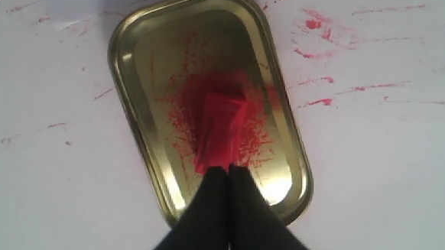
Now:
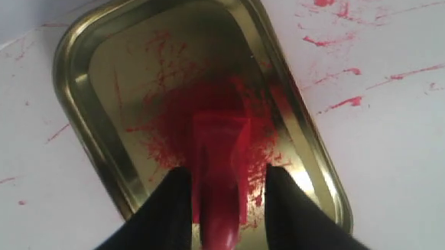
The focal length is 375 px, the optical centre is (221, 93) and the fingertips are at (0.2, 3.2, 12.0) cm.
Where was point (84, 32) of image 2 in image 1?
[134, 22]
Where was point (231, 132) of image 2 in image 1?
[231, 111]
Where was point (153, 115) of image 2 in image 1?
[175, 91]
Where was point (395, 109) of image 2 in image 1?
[356, 112]
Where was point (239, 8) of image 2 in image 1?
[250, 21]
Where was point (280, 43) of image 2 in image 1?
[276, 52]
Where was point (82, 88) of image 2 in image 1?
[126, 63]
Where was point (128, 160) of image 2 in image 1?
[153, 122]
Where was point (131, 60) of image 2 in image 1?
[165, 48]
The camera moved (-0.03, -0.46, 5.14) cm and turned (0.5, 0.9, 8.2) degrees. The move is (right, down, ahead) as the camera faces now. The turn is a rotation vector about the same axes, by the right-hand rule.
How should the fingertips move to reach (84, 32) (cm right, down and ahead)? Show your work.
Same point in image 1: (134, 22)
Lens distortion: small
Without the rotation = (134, 22) rotated by (-0.5, -0.9, -8.2) degrees = (119, 39)
Disparity in x = 119 − 84 = 35 px
Pixels from centre = 119 − 221 = -102 px
Depth = (focal length × move right − pixels from centre × move ahead) ÷ disparity = (375 × (-0.03) − (-102) × 5.14) ÷ 35 = (-11.25 − (-524.28)) ÷ 35 = 513.03 ÷ 35 = 14.7 cm
Right of the camera = (x − centre x) × depth ÷ focal length = (84 − 221) × 14.7 ÷ 375 = -5.4 cm
Down from the camera = (y − centre y) × depth ÷ focal length = (32 − 93) × 14.7 ÷ 375 = -2.4 cm
From the fingertips = (right, down, depth) − fingertips = (-5.4, -2.4, 14.7) − (0.2, 3.2, 12.0) = (-5.6, -5.6, 2.7) cm
Would closing now pinch that exact spot? no
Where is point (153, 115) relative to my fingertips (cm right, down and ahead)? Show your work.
Same point in image 1: (175, 91)
Lens distortion: small
Without the rotation = (175, 91) rotated by (-0.5, -0.9, -8.2) degrees = (169, 101)
Disparity in x = 169 − 153 = 16 px
Pixels from centre = 169 − 221 = -52 px
Depth = (focal length × move right − pixels from centre × move ahead) ÷ disparity = (375 × (-0.03) − (-52) × 5.14) ÷ 16 = (-11.25 − (-267.28)) ÷ 16 = 256.03 ÷ 16 = 16.0 cm
Right of the camera = (x − centre x) × depth ÷ focal length = (153 − 221) × 16.0 ÷ 375 = -2.9 cm
Down from the camera = (y − centre y) × depth ÷ focal length = (115 − 93) × 16.0 ÷ 375 = 0.9 cm
From the fingertips = (right, down, depth) − fingertips = (-2.9, 0.9, 16.0) − (0.2, 3.2, 12.0) = (-3.1, -2.3, 4.0) cm
Would closing now pinch that exact spot? no
